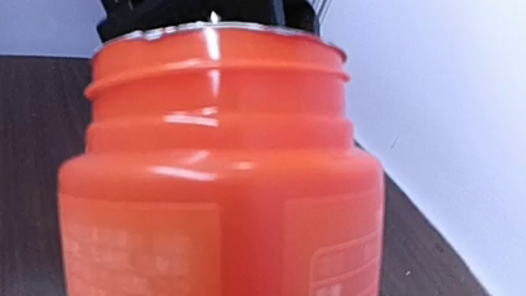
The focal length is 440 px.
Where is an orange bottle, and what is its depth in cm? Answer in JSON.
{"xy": [221, 200], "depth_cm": 4.9}
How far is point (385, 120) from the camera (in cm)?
71.3
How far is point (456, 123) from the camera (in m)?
0.59
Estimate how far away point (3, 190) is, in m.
0.39
